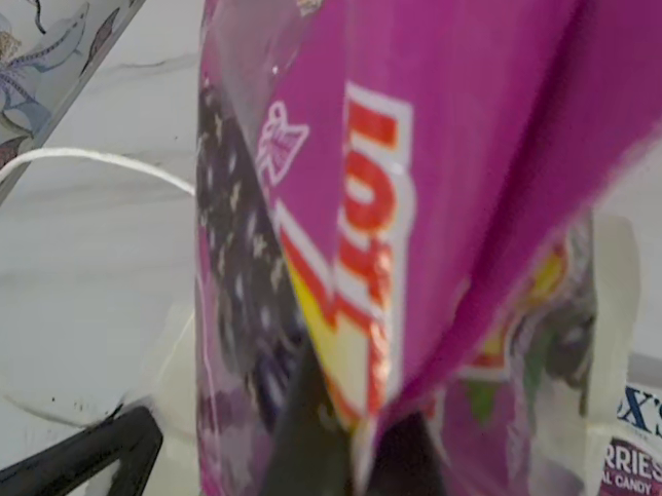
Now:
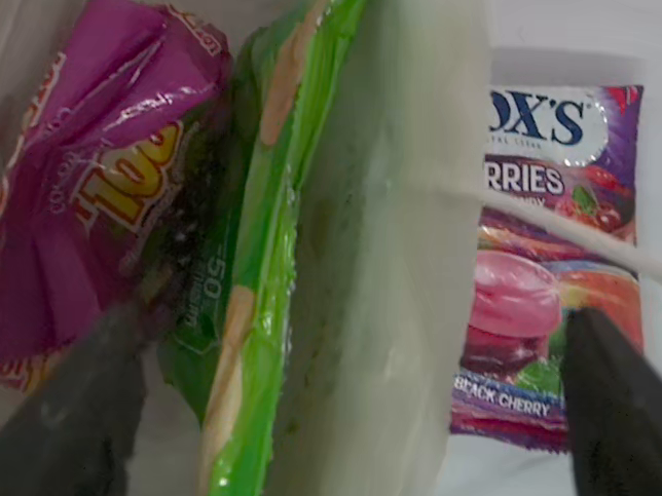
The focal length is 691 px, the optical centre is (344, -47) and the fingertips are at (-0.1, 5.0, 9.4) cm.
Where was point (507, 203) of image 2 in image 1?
[618, 482]
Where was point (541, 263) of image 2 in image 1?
out of view
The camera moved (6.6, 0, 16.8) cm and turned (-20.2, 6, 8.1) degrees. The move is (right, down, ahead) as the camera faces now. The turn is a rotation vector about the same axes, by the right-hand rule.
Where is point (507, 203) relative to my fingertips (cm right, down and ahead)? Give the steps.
In image 1: (618, 482)
Lens distortion: small, but non-square pixels can throw off triangulation
Depth ≈ 31.3 cm
Right of the camera ≈ 7.4 cm
Down from the camera ≈ 10.7 cm
From the fingertips = (right, down, depth) − fingertips = (7.4, 10.7, 31.3) − (-0.1, 5.0, 9.4) = (7.5, 5.7, 21.9) cm
Between the fingers? no
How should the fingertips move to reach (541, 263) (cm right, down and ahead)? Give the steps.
In image 1: out of view, so can't triangulate
Depth ≈ 31.0 cm
Right of the camera ≈ 8.9 cm
Down from the camera ≈ 13.1 cm
From the fingertips = (right, down, depth) − fingertips = (8.9, 13.1, 31.0) − (-0.1, 5.0, 9.4) = (9.0, 8.1, 21.6) cm
Between the fingers? no
